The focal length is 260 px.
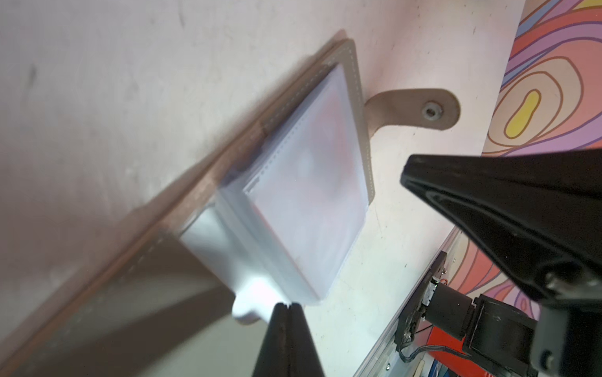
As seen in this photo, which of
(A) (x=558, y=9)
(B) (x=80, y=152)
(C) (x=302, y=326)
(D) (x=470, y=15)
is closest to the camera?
(B) (x=80, y=152)

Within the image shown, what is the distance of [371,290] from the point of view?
25.8 centimetres

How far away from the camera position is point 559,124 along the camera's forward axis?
1.733 feet

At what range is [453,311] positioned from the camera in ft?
1.355

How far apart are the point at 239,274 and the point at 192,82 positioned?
6.6cm

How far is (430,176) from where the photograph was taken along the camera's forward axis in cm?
11.6

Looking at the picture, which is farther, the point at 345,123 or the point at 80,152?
the point at 345,123

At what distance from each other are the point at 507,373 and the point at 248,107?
0.467 m

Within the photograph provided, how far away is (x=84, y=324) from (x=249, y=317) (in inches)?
2.38

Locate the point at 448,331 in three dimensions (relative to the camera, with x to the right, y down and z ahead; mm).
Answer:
(216, 195, 415)

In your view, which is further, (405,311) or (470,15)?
(405,311)

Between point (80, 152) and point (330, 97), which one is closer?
point (80, 152)

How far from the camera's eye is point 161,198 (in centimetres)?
7.4

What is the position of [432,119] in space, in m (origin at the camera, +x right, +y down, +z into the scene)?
(0.068, -0.034, 0.141)

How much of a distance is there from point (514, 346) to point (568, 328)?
31.7cm

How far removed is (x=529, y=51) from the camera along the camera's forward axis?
0.524 meters

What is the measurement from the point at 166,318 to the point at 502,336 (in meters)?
0.432

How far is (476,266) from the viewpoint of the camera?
693 mm

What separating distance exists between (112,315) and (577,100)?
28.79 inches

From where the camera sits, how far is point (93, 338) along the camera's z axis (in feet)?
0.223

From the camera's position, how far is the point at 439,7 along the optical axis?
184mm

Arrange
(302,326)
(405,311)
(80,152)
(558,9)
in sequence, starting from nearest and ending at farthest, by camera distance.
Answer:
(80,152)
(302,326)
(405,311)
(558,9)

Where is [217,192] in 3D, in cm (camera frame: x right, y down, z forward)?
(-2.7, 0.1, 8.3)
